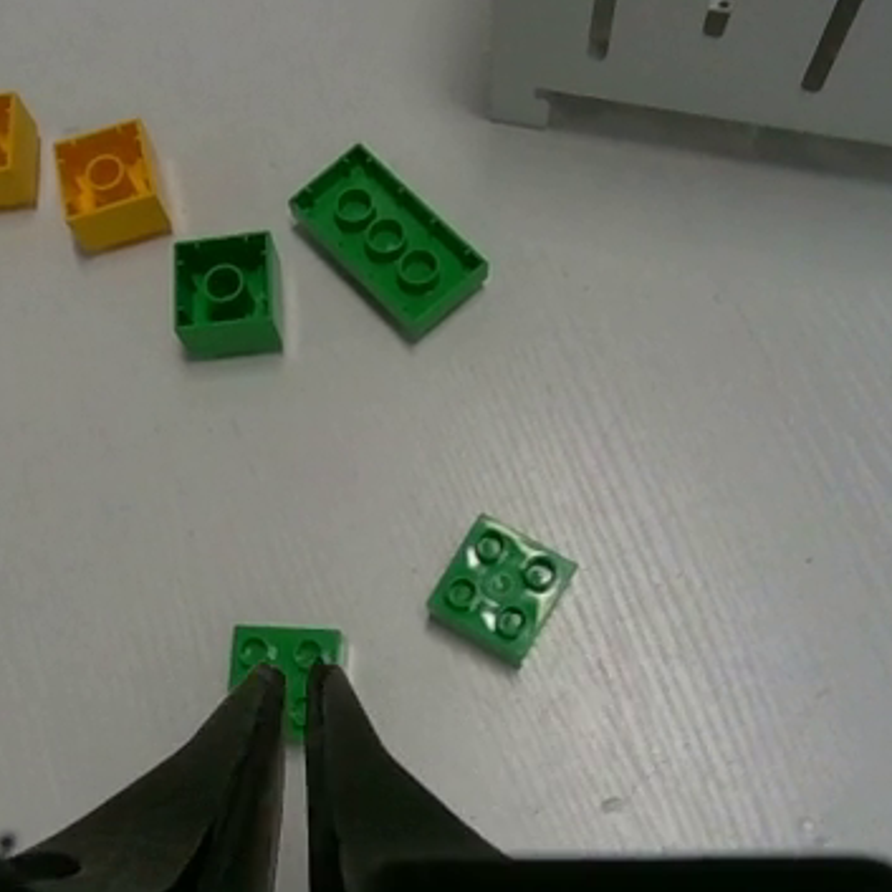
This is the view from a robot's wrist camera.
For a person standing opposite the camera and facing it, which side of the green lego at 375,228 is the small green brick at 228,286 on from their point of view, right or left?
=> Right
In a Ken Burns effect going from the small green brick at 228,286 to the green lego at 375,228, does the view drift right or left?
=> Right
